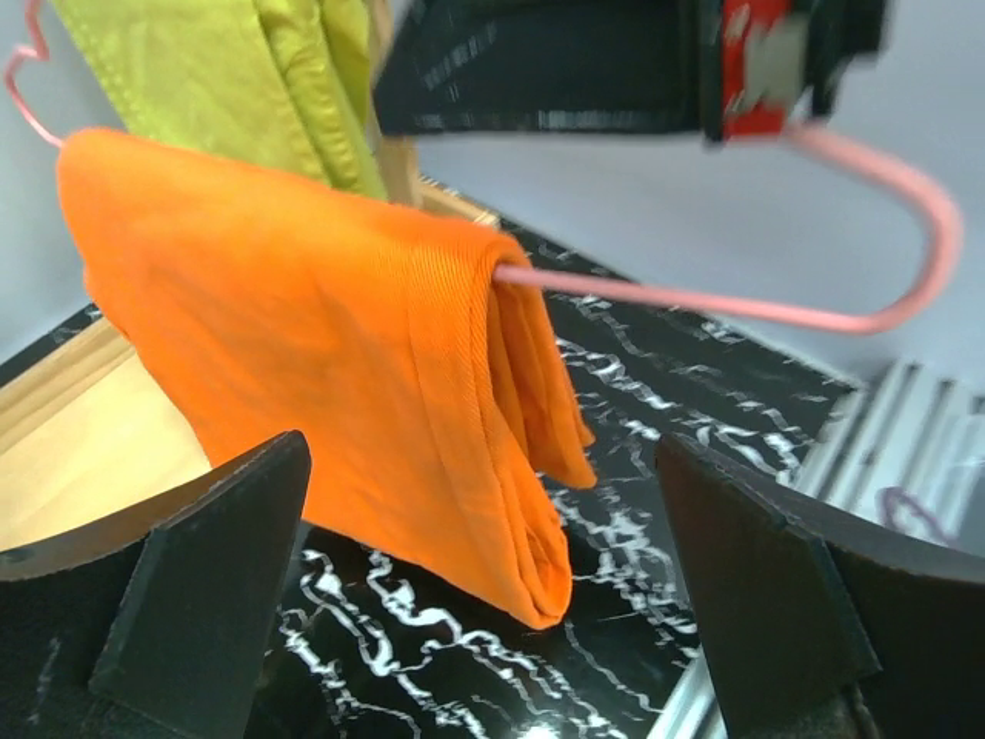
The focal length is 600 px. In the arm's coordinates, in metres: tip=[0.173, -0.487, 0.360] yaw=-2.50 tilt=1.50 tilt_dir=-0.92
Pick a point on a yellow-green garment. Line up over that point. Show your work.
Yellow-green garment: at (251, 80)
Where the gripper would land: (512, 687)
Offset right in the picture ~ -0.161 m
Offset up in the picture ~ 0.306 m
Picture right, in the arm's axes = (cos(yaw), sin(yaw)) = (cos(-2.50), sin(-2.50)) = (-0.801, -0.598)
Picture up, in the arm's axes = (-sin(yaw), cos(yaw)) = (0.598, -0.801)
Move = offset right * picture right + offset up * picture up = -0.161 * (-0.801, -0.598) + 0.306 * (0.598, -0.801) = (0.312, -0.149) m
New position = tip + move = (0.173, -0.487) + (0.312, -0.149) = (0.485, -0.636) m
Length of the move = sqrt(0.312**2 + (-0.149)**2) = 0.346 m
Lined up before the move (within 0.02 m)? 0.346 >= 0.02, so no
